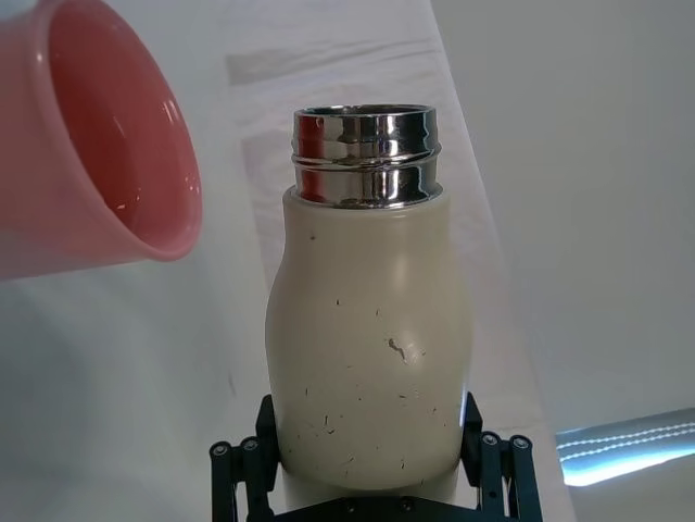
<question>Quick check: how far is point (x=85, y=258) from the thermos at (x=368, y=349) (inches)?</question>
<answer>It's about 3.0 inches.</answer>
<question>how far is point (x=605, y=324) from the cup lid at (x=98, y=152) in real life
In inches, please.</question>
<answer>I'd say 29.0 inches.</answer>
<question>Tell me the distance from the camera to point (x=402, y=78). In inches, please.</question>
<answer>Its depth is about 24.1 inches.</answer>
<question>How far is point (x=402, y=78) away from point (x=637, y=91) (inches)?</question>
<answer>Around 14.2 inches, point to point.</answer>
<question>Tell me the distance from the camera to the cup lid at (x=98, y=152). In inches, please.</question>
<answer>The depth is 5.3 inches.</answer>
